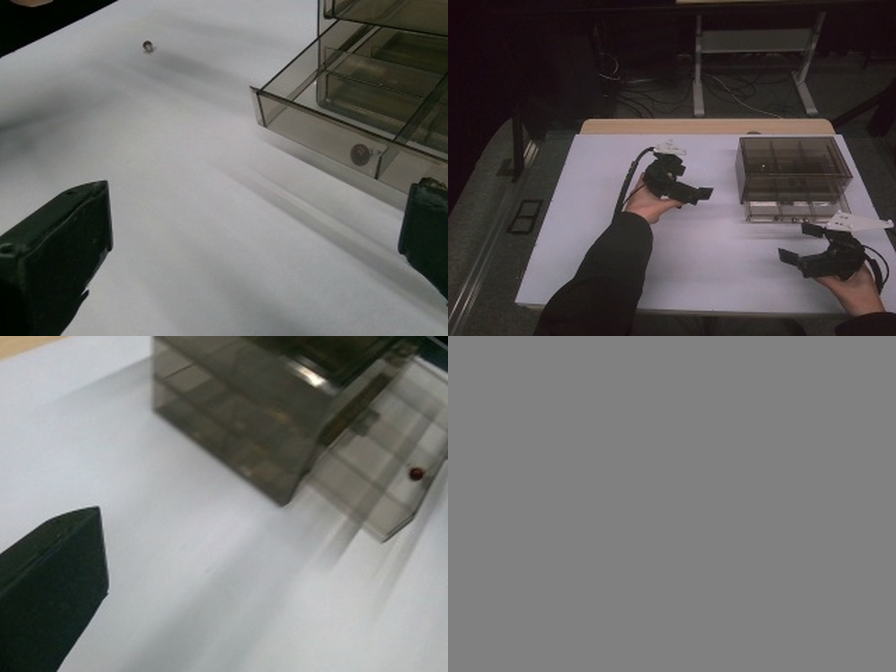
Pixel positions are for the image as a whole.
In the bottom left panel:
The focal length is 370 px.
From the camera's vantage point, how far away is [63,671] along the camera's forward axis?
0.621 ft

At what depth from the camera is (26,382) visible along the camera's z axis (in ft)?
0.966

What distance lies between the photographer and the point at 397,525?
20.8cm

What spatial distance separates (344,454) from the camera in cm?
30.4

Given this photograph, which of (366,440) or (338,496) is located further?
(366,440)

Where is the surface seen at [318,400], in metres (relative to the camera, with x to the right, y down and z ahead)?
(0.051, -0.055, 0.191)

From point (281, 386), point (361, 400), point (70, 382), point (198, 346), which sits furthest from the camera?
point (70, 382)

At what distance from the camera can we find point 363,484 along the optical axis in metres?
0.210

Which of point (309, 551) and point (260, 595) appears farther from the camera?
point (309, 551)

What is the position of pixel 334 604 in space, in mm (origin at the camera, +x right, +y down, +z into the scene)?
(71, 64, 231)

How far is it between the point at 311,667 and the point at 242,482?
0.133 m

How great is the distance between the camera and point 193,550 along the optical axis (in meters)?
0.236

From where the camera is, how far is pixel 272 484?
25.6cm

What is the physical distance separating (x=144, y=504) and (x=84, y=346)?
0.178m

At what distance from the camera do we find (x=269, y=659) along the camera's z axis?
0.206 meters

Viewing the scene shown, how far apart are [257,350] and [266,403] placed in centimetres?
3.2

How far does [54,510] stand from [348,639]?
19.9 cm

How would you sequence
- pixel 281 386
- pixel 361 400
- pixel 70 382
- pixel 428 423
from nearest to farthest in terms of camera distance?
pixel 281 386 < pixel 361 400 < pixel 70 382 < pixel 428 423

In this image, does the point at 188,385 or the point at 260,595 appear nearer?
the point at 260,595

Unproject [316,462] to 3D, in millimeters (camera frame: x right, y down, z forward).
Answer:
(58, -26, 223)

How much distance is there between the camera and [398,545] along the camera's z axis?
264 millimetres

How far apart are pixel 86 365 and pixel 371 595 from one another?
0.292 meters

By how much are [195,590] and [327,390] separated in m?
0.137
